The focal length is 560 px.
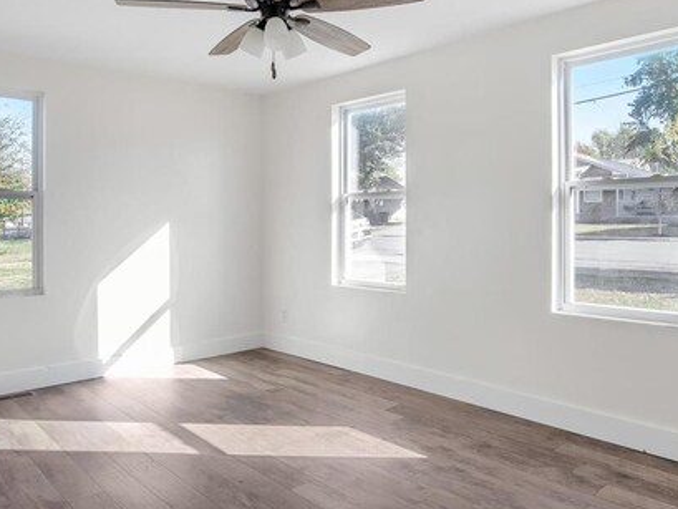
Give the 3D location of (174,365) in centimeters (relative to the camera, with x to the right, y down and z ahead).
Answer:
(-150, 101, 509)

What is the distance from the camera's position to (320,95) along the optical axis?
513 cm

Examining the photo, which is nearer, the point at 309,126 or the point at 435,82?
the point at 435,82

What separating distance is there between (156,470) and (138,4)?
2.28m

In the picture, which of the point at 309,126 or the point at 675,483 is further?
the point at 309,126

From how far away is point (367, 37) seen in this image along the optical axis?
12.7 ft

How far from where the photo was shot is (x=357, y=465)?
3.03 meters

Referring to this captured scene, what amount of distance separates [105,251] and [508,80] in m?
3.42

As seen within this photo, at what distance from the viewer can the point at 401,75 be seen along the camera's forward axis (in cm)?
443

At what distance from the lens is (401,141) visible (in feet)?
15.1

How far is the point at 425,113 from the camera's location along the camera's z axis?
4.27 metres

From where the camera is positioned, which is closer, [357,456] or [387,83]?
[357,456]

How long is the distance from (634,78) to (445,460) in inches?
96.1

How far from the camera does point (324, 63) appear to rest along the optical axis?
4.57 meters

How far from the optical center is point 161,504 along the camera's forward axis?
257cm

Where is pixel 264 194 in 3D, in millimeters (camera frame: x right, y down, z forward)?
(-776, -618, 5791)

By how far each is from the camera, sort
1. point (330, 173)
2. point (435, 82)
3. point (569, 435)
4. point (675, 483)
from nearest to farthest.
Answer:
point (675, 483) → point (569, 435) → point (435, 82) → point (330, 173)

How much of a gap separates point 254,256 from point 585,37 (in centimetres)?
359

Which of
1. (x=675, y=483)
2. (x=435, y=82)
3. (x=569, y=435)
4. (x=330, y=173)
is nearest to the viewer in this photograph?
(x=675, y=483)

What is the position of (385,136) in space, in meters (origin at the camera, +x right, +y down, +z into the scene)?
(0.39, -0.99, 4.75)

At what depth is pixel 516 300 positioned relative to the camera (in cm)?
377

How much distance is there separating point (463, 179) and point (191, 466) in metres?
2.60

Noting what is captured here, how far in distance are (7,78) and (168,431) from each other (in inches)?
113
